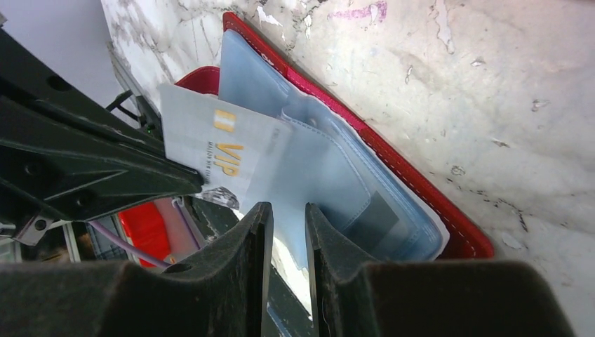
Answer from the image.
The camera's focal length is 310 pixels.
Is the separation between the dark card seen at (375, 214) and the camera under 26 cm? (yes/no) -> yes
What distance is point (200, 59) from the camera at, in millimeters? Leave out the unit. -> 223
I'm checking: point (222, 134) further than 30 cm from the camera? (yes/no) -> no
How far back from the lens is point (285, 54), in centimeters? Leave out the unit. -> 13.8
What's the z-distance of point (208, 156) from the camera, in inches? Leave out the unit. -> 5.8
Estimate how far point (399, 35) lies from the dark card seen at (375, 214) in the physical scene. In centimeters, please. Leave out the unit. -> 6.0
